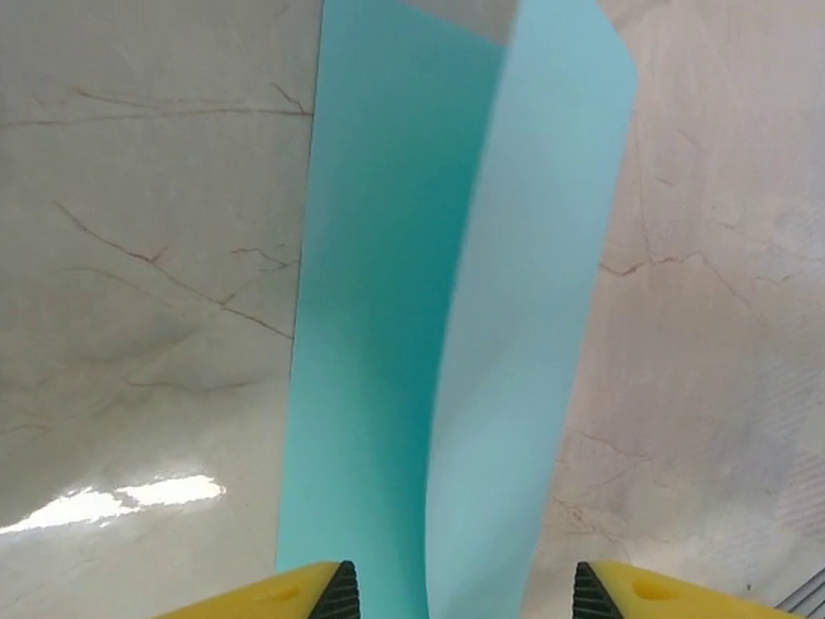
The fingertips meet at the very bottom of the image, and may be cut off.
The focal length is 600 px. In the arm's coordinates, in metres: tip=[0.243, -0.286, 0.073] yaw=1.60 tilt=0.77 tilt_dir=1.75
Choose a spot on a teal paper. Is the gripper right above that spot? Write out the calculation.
Teal paper: pixel (405, 122)
Going straight down, the gripper lands at: (285, 463)
Offset right in the picture ≈ 0.035 m
Offset up in the picture ≈ 0.070 m
Picture right, in the arm's axes = (cos(yaw), sin(yaw)) = (cos(1.60), sin(1.60)) = (-0.029, 1.000)
Picture up, in the arm's axes = (-sin(yaw), cos(yaw)) = (-1.000, -0.029)
Move = offset right * picture right + offset up * picture up = 0.035 * (-0.029, 1.000) + 0.070 * (-1.000, -0.029) = (-0.071, 0.033) m
Goal = tip + move = (0.243, -0.286) + (-0.071, 0.033) = (0.172, -0.253) m
Distance to move = sqrt((-0.071)^2 + 0.033^2) = 0.078 m
Lined up (within 0.02 m)? 0.078 >= 0.02, so no
